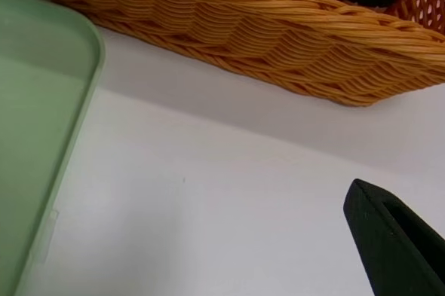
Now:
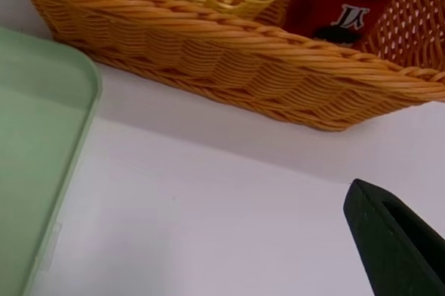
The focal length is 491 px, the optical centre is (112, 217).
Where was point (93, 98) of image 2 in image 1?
[94, 67]
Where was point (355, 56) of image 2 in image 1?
[394, 23]
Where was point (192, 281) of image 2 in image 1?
[202, 273]
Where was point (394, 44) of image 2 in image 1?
[431, 8]
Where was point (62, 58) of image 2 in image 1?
[61, 21]
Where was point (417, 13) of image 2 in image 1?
out of view
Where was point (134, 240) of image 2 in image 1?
[139, 228]
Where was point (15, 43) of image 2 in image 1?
[8, 4]
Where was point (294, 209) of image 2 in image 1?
[314, 194]
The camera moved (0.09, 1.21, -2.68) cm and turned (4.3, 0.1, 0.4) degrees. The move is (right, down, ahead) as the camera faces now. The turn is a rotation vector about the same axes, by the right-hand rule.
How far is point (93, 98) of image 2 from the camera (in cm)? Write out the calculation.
Same point in image 1: (94, 67)
Lens distortion: small
With the camera's turn undone = (94, 67) rotated by (-4.3, -0.1, -0.4) degrees = (93, 107)
Parallax in y = 107 - 98 = 9 px, too small to triangulate
Estimated depth ≈ 33.1 cm
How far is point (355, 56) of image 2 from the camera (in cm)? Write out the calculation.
Same point in image 1: (394, 23)
Lens distortion: small
With the camera's turn undone = (394, 23) rotated by (-4.3, -0.1, -0.4) degrees = (384, 63)
Parallax in x = 384 - 355 = 29 px
Pixels from centre = 384 - 112 = 272 px
Depth = (focal length · move right - pixels from centre · move ahead) / parallax = (491 · 0.09 - 272 · (-2.68)) / 29 = (44.19 - (-728.96)) / 29 = 773.15 / 29 = 26.7 cm
